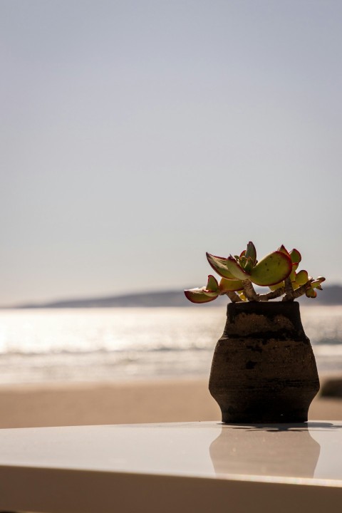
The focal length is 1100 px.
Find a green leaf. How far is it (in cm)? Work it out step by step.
Pixel: (271, 269)
Endpoints: (252, 281), (290, 258)
Size in pixels = √((290 − 252)² + (281 − 258)²) = 44 px
True size ≈ 3.9 cm
Distance = focal length × true size / size in pixels = 1100 × 3.9 / 44 = 97.5 cm
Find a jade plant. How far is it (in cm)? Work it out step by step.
Pixel: (257, 275)
Endpoints: (184, 291), (324, 278)
Size in pixels = √((324 − 184)² + (291 − 278)²) = 141 px
True size ≈ 12.8 cm
Distance = focal length × true size / size in pixels = 1100 × 12.8 / 141 = 99.9 cm
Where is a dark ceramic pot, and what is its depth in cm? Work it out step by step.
Pixel: (264, 365)
Endpoints: (263, 303), (263, 422)
Size in pixels = 422 − 303 = 119 px
True size ≈ 10.8 cm
Distance = focal length × true size / size in pixels = 1100 × 10.8 / 119 = 99.8 cm
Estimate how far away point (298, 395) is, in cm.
99.5
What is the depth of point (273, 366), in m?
0.984
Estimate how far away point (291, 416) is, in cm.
99.6
